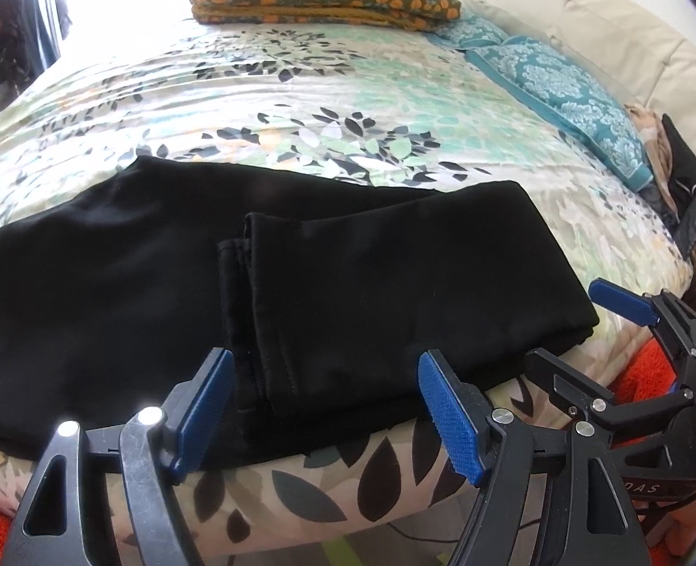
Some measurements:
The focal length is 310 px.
Depth-wise, of the surface at [438, 63] and the surface at [393, 437], the nearer is the surface at [393, 437].
Depth-wise, of the surface at [97, 125] and the surface at [571, 303], the nearer is the surface at [571, 303].
Depth-wise, of the surface at [144, 185] and the surface at [113, 160], the nearer is the surface at [144, 185].
The surface at [144, 185] and the surface at [113, 160] sit about 12 cm from each other.
From the look of it, the surface at [391, 298] is 19 cm from the camera.
